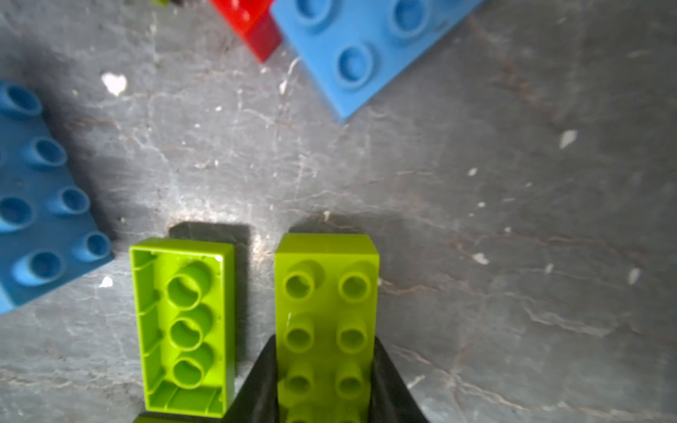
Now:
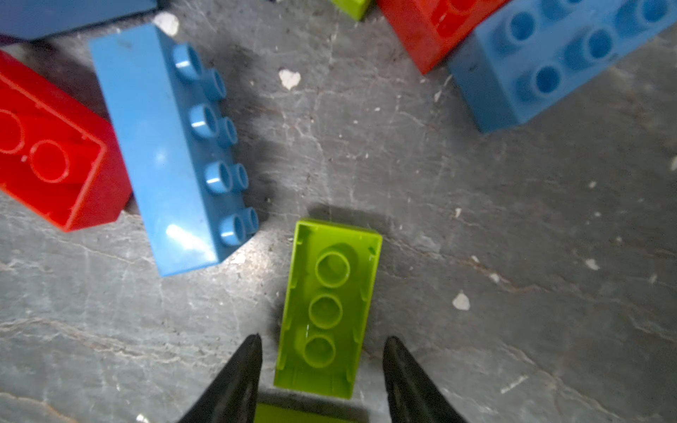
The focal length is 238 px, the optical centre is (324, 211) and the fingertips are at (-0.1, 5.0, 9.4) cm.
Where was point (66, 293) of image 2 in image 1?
out of view
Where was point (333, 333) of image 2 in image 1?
[197, 355]
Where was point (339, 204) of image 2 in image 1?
[197, 217]
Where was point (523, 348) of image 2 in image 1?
[416, 349]
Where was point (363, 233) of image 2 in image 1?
[203, 254]
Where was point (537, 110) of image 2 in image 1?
[361, 98]
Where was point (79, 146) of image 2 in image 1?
out of view
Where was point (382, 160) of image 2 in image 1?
[234, 166]
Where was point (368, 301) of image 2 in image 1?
[223, 323]
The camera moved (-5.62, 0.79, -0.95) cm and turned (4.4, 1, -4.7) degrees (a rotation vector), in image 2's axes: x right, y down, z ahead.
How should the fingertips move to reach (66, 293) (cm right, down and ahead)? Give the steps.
Same point in image 1: out of view, so can't triangulate
Estimated depth ≈ 10.7 cm
Right of the camera ≈ -11.7 cm
Down from the camera ≈ 3.5 cm
From the fingertips = (right, down, depth) - fingertips = (-11.7, 3.5, 10.7) - (-0.1, 5.0, 9.4) = (-11.6, -1.5, 1.3) cm
Is that point where the fingertips would close? no
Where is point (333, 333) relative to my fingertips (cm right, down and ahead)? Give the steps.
Same point in image 1: (197, 355)
Lens distortion: small
Without the rotation = (197, 355) rotated by (-4.4, -1, 4.7) degrees = (172, 371)
Disparity in x = 172 - 333 = -161 px
Pixels from centre = 172 - 324 = -152 px
Depth = (focal length * move right - pixels from centre * move ahead) / disparity = (238 * (-5.62) - (-152) * (-0.95)) / (-161) = (-1337.56 - 144.4) / (-161) = -1481.96 / (-161) = 9.2 cm
Right of the camera ≈ 0.4 cm
Down from the camera ≈ 4.4 cm
From the fingertips = (right, down, depth) - fingertips = (0.4, 4.4, 9.2) - (-0.1, 5.0, 9.4) = (0.5, -0.6, -0.2) cm
Is that point where the fingertips would close? yes
